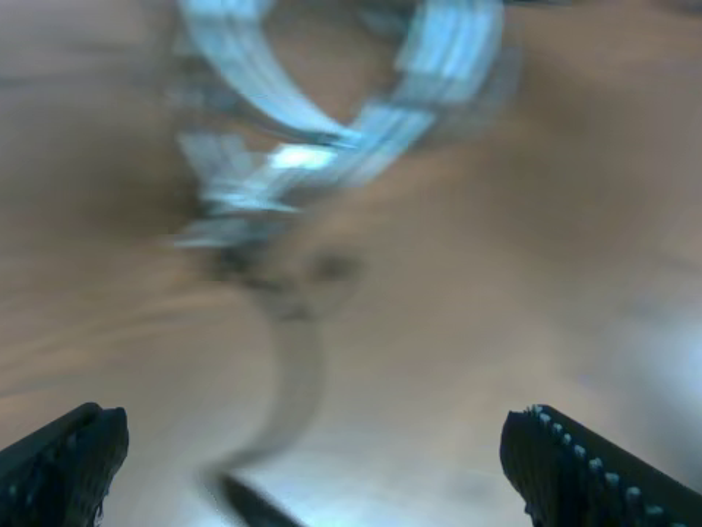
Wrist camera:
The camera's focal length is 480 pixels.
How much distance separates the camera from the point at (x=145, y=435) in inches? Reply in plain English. The depth is 12.3 inches.
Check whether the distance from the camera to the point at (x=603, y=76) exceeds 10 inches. yes
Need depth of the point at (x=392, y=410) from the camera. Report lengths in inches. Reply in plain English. 14.5 inches from the camera.
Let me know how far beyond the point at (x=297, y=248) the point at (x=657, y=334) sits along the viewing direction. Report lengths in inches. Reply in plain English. The point at (x=657, y=334) is 3.1 inches farther back.
